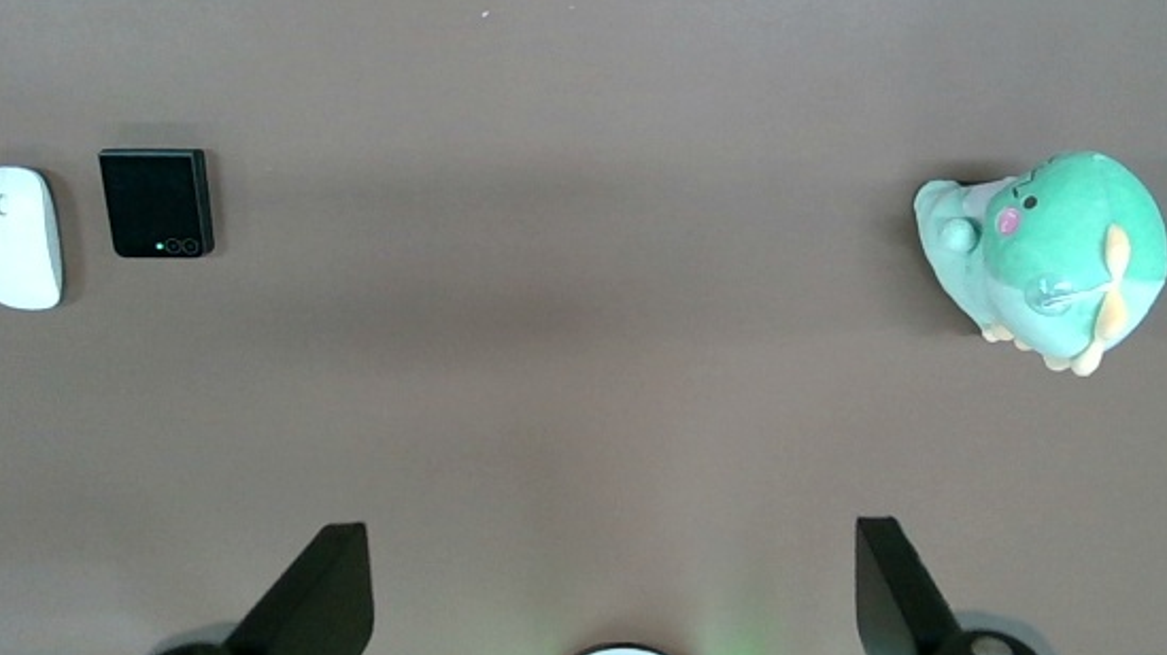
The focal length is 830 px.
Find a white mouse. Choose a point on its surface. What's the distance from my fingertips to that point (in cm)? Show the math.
Where the fingertips would meet: pixel (613, 534), depth ≈ 16.4 cm
White mouse: pixel (22, 262), depth ≈ 62.5 cm
Ahead = object depth - fingertip depth = 62.5 - 16.4 = 46.1 cm
Right of the fingertips ≈ -48.5 cm
Down from the fingertips ≈ -3.9 cm
Distance = √(ahead² + right² + down²) = √(46.1² + (-48.5)² + (-3.9)²) = 67.0 cm
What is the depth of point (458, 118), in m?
0.62
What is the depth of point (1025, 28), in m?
0.60
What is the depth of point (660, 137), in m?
0.62
